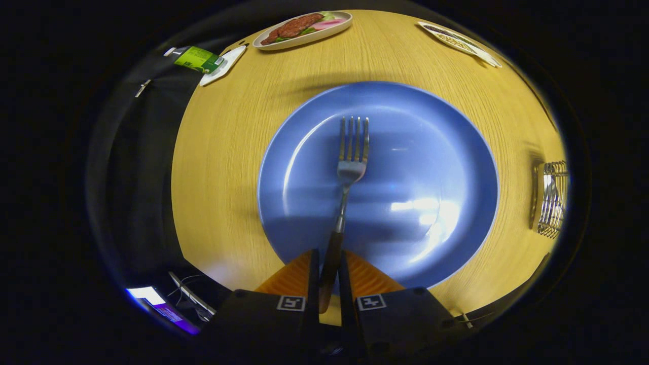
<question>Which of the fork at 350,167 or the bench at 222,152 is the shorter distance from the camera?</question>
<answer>the fork</answer>
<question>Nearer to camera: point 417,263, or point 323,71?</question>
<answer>point 417,263</answer>
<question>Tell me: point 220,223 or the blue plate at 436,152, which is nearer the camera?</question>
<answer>the blue plate at 436,152</answer>
